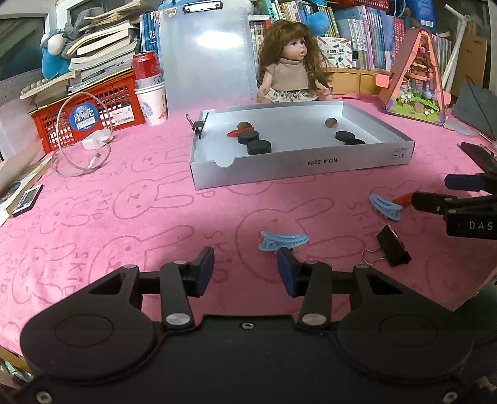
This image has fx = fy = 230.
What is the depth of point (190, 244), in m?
0.195
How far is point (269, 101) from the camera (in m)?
0.514
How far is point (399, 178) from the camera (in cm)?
25.4
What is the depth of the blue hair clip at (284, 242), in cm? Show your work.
True size ≈ 3.4 cm
Edges: (262, 241), (303, 244)
Size in pixels = sqrt((303 - 262)^2 + (244 - 241)^2) = 41 px
Depth = focal length * true size / size in pixels = 230 * 3.4 / 41 = 19.1 cm
